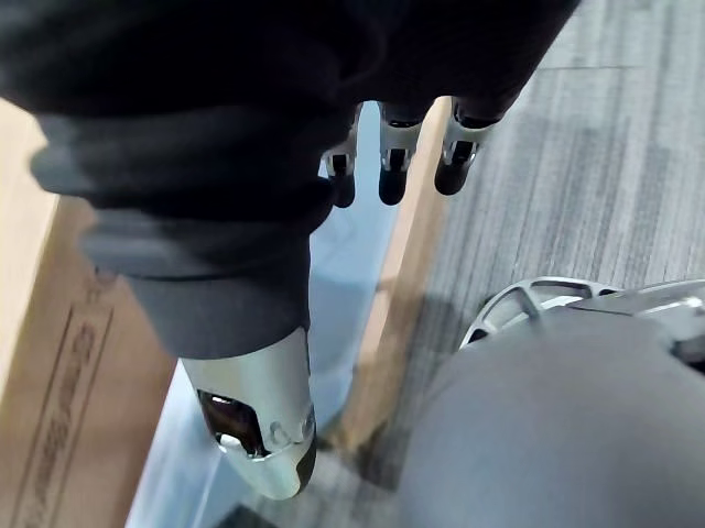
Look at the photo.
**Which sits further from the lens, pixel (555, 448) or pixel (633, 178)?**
pixel (633, 178)

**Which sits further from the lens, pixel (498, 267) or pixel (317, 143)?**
pixel (498, 267)

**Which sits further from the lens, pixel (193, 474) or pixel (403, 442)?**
pixel (403, 442)

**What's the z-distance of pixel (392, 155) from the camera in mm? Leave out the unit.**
159

